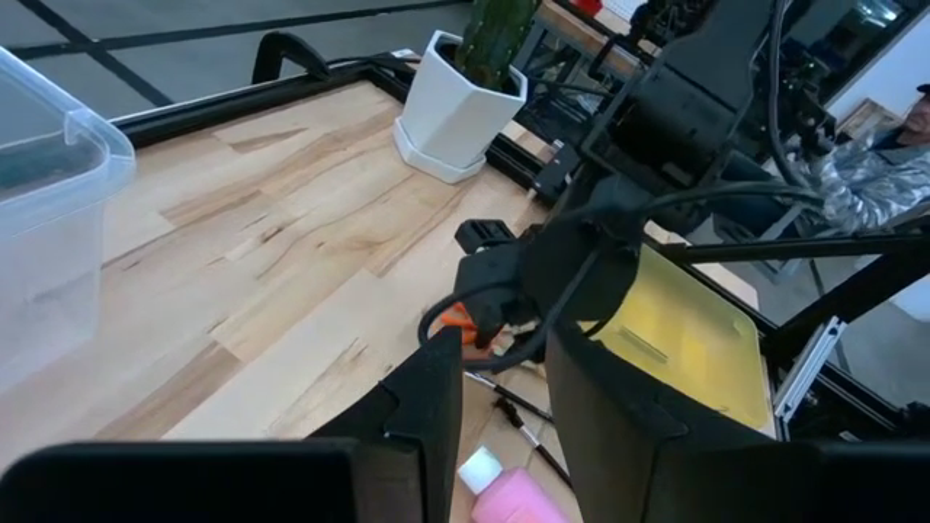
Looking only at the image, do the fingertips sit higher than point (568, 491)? Yes
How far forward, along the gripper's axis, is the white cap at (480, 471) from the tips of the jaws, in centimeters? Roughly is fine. Approximately 17 centimetres
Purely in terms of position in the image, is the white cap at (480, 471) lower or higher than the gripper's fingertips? Lower
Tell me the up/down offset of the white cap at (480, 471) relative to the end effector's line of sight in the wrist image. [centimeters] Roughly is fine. 19 centimetres down
